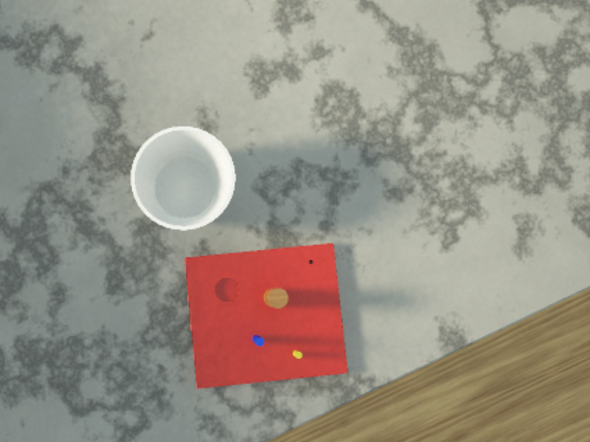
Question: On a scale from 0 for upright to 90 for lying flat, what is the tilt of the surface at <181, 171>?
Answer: 90°.

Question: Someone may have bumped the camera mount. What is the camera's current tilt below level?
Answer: 82°.

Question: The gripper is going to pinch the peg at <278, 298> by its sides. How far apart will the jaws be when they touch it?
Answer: 1.7 cm.

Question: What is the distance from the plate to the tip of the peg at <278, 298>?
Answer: 5.2 cm.

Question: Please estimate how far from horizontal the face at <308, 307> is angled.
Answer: 0°.

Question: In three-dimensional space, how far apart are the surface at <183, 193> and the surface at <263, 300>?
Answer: 12.4 cm.

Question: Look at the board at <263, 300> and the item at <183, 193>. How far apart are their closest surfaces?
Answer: 3.2 cm.

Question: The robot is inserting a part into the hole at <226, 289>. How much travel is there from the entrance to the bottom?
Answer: 0.5 cm.

